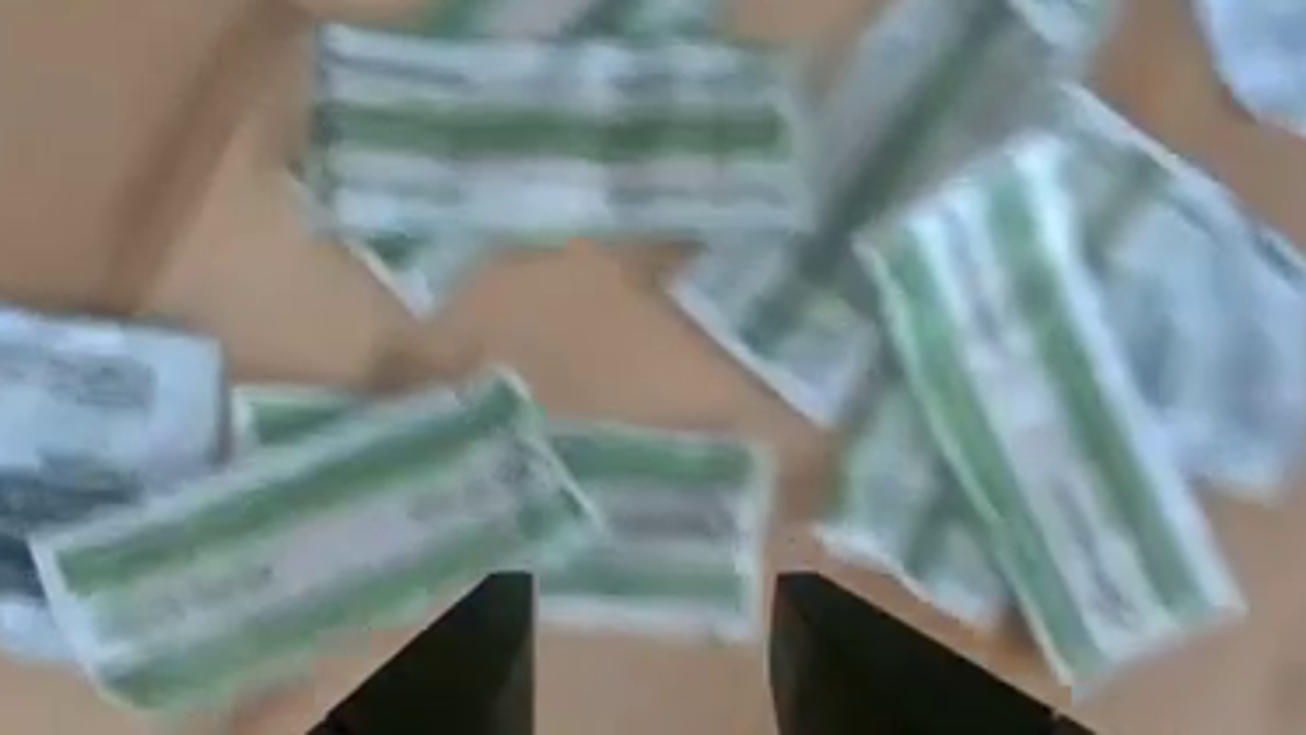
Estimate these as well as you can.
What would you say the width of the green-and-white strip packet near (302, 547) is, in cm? around 3.1 cm
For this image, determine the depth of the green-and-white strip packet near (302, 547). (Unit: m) around 0.183 m
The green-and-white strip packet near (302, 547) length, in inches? around 3.2 in
